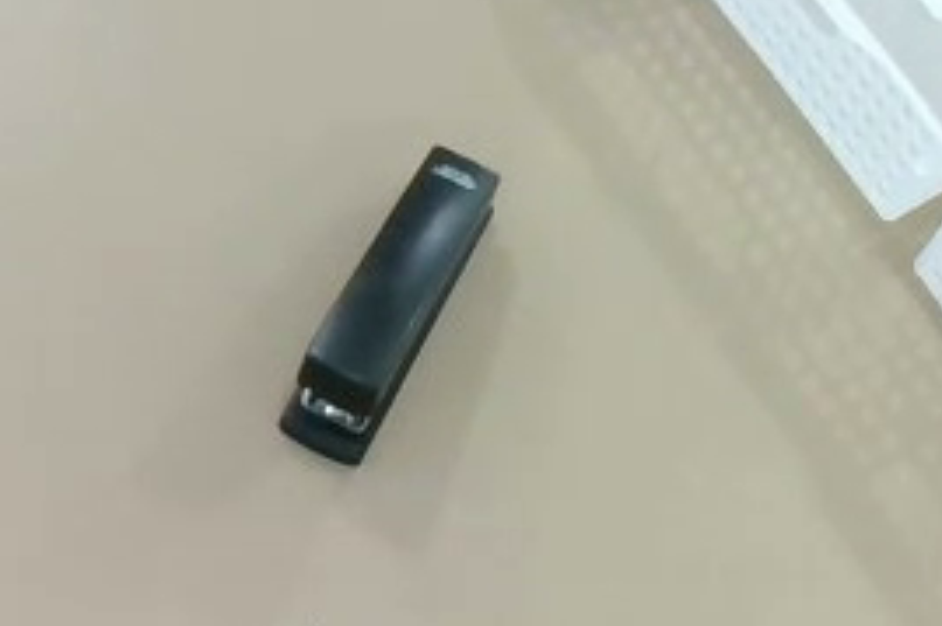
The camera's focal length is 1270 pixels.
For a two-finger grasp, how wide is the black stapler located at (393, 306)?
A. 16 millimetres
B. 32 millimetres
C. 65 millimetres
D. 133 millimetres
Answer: B
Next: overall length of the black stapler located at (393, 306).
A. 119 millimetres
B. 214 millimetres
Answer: A
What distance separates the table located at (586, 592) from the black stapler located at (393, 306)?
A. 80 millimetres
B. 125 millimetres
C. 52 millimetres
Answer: B
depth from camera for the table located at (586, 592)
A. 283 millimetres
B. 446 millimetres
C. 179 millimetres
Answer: B
